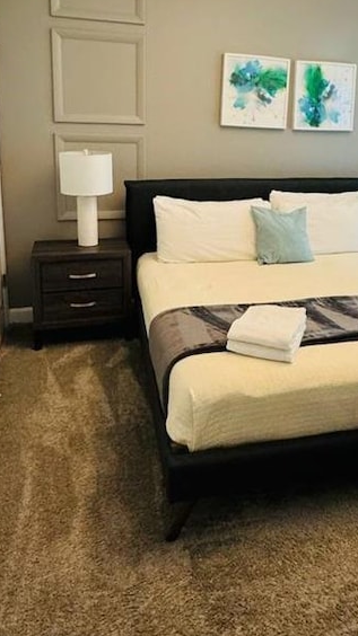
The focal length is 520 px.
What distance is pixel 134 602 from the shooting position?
1832 mm

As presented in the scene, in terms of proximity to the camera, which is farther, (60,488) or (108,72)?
(108,72)

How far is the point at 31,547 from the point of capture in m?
2.07

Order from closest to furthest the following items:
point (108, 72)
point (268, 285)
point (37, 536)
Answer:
point (37, 536), point (268, 285), point (108, 72)

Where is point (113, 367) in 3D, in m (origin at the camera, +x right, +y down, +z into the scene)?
(-0.37, 0.26, 3.30)

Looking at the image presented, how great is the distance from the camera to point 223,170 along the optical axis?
388 centimetres

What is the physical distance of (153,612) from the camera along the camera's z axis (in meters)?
1.80

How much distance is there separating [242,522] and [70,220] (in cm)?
248

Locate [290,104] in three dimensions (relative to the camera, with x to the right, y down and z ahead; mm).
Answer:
(876, -1696, 3761)

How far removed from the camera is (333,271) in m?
3.15

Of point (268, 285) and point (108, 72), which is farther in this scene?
point (108, 72)

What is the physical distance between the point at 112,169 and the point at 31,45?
975 mm

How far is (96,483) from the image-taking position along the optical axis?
2.36 meters

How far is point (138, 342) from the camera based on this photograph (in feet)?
11.9

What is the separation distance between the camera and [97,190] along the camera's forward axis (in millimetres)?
3291

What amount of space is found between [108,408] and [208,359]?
3.32 ft

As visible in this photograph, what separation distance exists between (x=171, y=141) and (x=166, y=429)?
7.93 feet

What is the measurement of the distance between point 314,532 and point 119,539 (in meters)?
0.70

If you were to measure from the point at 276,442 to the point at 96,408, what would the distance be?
1.19 m

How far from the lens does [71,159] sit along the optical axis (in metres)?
3.21

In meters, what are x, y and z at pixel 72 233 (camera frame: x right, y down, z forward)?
(-0.76, -0.65, 3.84)

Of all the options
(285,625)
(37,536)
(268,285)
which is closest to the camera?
(285,625)

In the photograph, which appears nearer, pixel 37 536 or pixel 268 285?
pixel 37 536
